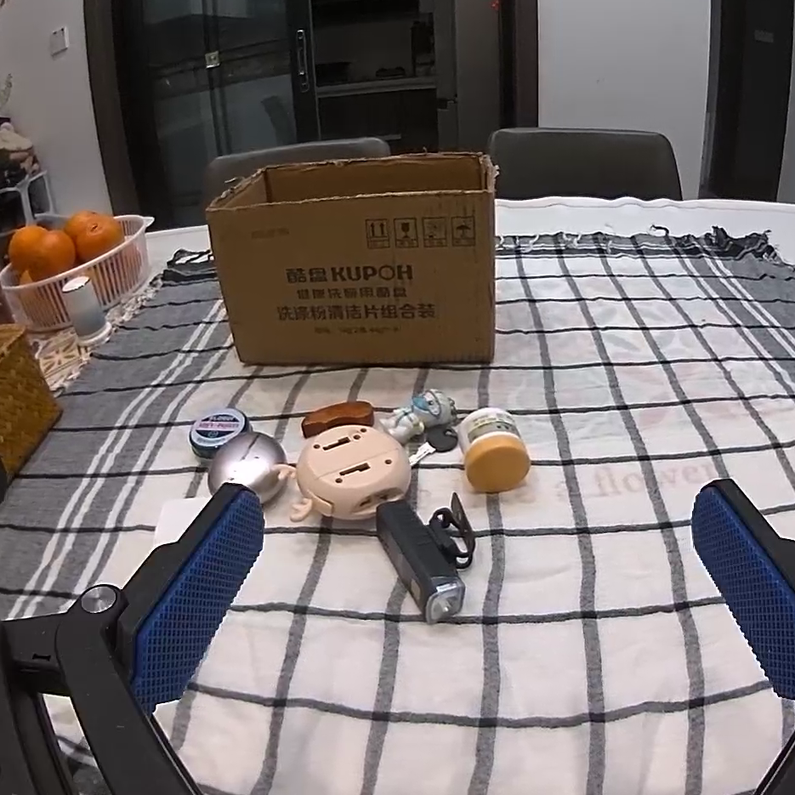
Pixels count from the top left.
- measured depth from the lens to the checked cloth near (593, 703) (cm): 19.8
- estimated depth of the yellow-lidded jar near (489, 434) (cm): 31.4
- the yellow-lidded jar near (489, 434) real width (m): 0.037
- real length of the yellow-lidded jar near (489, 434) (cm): 5.4
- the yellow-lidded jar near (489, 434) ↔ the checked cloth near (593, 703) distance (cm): 16.9
